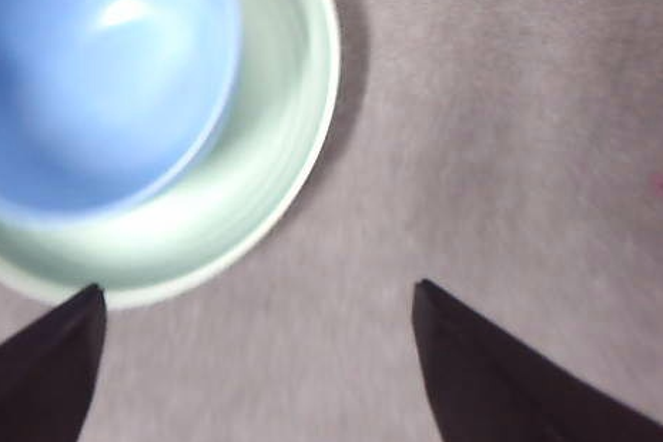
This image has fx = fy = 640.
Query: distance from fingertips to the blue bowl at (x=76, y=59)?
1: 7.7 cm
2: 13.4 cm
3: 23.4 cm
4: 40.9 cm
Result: 3
